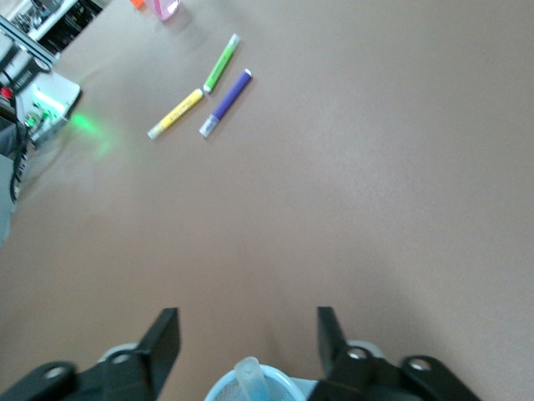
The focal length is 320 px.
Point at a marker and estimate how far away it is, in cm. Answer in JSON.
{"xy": [244, 79], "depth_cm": 53.5}
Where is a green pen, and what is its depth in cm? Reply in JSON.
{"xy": [230, 48], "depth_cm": 61.4}
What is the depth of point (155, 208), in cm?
51.0
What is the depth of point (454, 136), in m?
0.308
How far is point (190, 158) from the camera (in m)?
0.522
